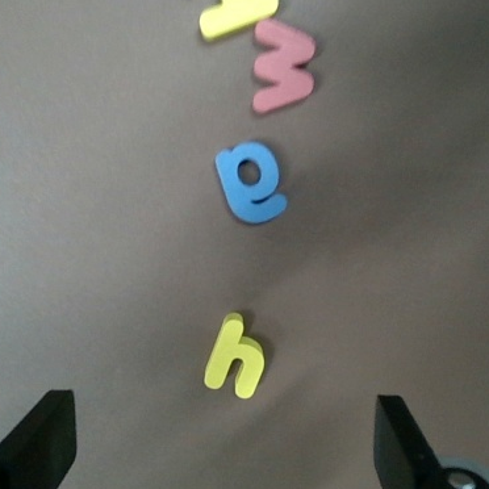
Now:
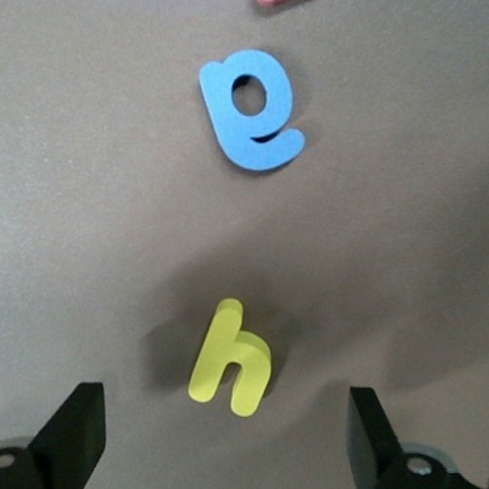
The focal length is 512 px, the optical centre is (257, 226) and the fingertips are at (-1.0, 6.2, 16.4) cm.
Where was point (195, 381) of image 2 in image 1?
[209, 374]
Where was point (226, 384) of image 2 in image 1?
[231, 374]
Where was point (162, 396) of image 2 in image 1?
[182, 386]
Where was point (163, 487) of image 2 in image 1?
[181, 458]
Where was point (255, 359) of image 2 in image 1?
[253, 356]
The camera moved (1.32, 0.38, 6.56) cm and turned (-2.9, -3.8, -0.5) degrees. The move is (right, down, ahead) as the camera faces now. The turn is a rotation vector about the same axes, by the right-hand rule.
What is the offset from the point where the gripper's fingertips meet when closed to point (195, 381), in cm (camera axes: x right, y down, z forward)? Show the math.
Match in image 1: (209, 374)
Lens distortion: small
Without the rotation = (209, 374) rotated by (2.9, 3.8, 0.5) degrees = (242, 345)
Disparity in x = 242 - 195 = 47 px
Pixels from centre = 242 - 257 = -15 px
Depth = (focal length * move right - pixels from centre * move ahead) / disparity = (512 * 1.32 - (-15) * 6.56) / 47 = (675.84 - (-98.4)) / 47 = 774.24 / 47 = 16.5 cm
Right of the camera = (x - centre x) * depth / focal length = (195 - 257) * 16.5 / 512 = -2.0 cm
Down from the camera = (y - centre y) * depth / focal length = (381 - 226) * 16.5 / 512 = 5.0 cm
From the fingertips = (right, down, depth) - fingertips = (-2.0, 5.0, 16.5) - (-1.0, 6.2, 16.4) = (-1.0, -1.2, 0.1) cm
Between the fingers? maybe
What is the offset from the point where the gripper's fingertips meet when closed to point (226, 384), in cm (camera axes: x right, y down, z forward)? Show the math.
Match in image 1: (231, 374)
Lens distortion: small
Without the rotation = (231, 374) rotated by (2.9, 3.8, 0.5) degrees = (264, 346)
Disparity in x = 264 - 226 = 38 px
Pixels from centre = 264 - 257 = 7 px
Depth = (focal length * move right - pixels from centre * move ahead) / disparity = (512 * 1.32 - 7 * 6.56) / 38 = (675.84 - 45.92) / 38 = 629.92 / 38 = 16.6 cm
Right of the camera = (x - centre x) * depth / focal length = (226 - 257) * 16.6 / 512 = -1.0 cm
Down from the camera = (y - centre y) * depth / focal length = (384 - 226) * 16.6 / 512 = 5.1 cm
From the fingertips = (right, down, depth) - fingertips = (-1.0, 5.1, 16.6) - (-1.0, 6.2, 16.4) = (0.0, -1.1, 0.2) cm
Between the fingers? maybe
